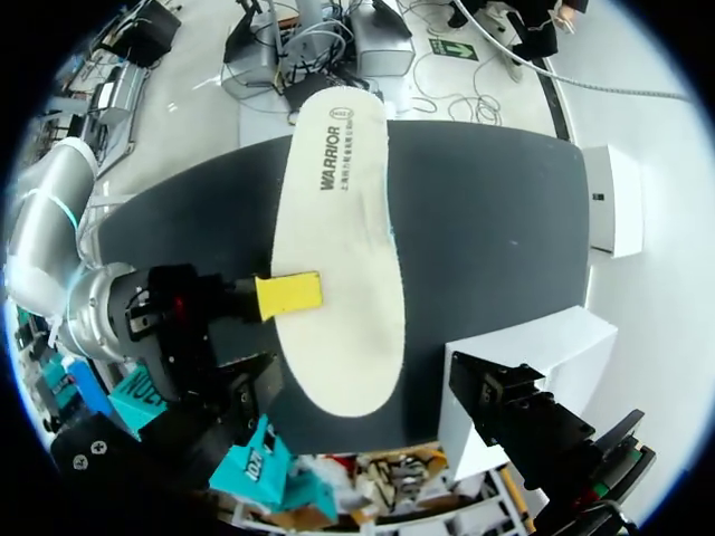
From the lens, the insole @ 341,257 is about 14 cm away.
Comparing how far pixel 362,284 and pixel 285,439 are from the camera, the nearer is pixel 362,284.
Of pixel 457,438 and pixel 393,457, the one farther from the camera is pixel 393,457.
The z-distance from the camera to pixel 307,165 is 14 cm.
The distance from the camera to pixel 370,363 is 14 cm.
